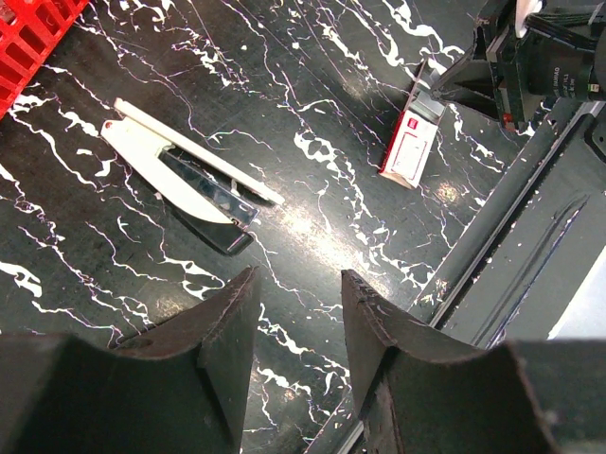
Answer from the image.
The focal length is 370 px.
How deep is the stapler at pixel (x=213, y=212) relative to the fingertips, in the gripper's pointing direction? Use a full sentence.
Only counting the approach direction, the stapler at pixel (x=213, y=212) is forward of the fingertip plane by 12.6 centimeters.
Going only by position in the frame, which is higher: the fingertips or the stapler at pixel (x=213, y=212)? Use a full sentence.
The stapler at pixel (x=213, y=212) is higher in the frame.
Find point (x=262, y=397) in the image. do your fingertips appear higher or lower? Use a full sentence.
The fingertips are higher in the image.
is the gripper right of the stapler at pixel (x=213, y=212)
yes
